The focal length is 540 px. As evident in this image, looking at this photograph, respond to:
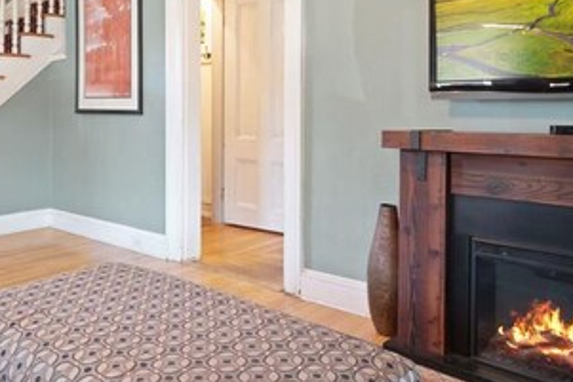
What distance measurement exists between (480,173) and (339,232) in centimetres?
94

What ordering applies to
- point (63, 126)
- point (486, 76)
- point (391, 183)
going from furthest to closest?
point (63, 126) > point (391, 183) > point (486, 76)

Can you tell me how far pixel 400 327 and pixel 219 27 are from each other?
3383 mm

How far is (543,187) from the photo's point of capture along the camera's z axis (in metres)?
2.22

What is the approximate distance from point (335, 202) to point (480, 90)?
1.02 m

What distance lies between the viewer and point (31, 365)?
56.7 inches

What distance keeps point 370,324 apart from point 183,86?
198 centimetres

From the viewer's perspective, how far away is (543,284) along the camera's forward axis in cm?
233

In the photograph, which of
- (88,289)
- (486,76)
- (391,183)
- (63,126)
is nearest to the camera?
(88,289)

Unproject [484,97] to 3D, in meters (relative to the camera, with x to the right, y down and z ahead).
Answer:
(0.86, -0.43, 2.46)

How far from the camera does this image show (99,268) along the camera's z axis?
6.94ft

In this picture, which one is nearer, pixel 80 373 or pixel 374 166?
pixel 80 373

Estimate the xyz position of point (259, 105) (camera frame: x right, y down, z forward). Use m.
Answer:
(-0.26, -0.80, 4.84)

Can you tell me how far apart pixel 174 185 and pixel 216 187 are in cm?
134

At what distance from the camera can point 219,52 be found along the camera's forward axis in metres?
4.99

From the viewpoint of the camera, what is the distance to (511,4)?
2.25 meters

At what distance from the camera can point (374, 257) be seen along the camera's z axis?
2.72 metres

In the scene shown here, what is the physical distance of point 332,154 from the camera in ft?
10.00

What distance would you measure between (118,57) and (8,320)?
2.90 metres

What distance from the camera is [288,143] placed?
3.17 metres

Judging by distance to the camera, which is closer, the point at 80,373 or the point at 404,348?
the point at 80,373

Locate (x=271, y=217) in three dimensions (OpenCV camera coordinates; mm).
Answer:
(-161, 205, 4863)

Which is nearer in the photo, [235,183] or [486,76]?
[486,76]
